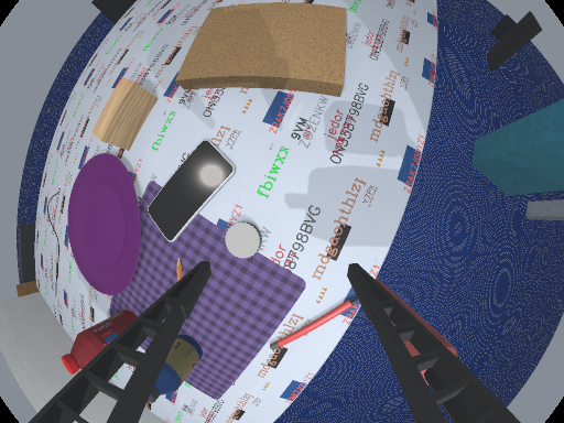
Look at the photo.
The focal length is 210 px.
Estimate the camera's range to the cap at (243,239).
(a) 430 millimeters
(b) 253 millimeters
(c) 731 millimeters
b
Would you say the block at (125,114) lies more than 100 millimeters from where the camera is?
(a) No
(b) Yes
b
Distance of the bottle at (176,366) from the lens?
(a) 128 millimeters
(b) 80 millimeters
(c) 205 millimeters
(d) 50 millimeters
c
Pixel (420,300) and the phone at (190,190): which of them is farther from the lens?
(a) the phone at (190,190)
(b) pixel (420,300)
b
How far is the pen at (313,324) from where the picture was taken?
(a) 148 millimeters
(b) 248 millimeters
b
Range to the box at (269,49)?
(a) 234 millimeters
(b) 450 millimeters
(c) 63 millimeters
(d) 121 millimeters
a
How far is the block at (125,114) from the bottle at (176,366)?
(a) 189 millimeters
(b) 94 millimeters
(c) 380 millimeters
(d) 764 millimeters
c
What's the z-distance of the plate at (105,224) from the camera?
(a) 141 millimeters
(b) 291 millimeters
b
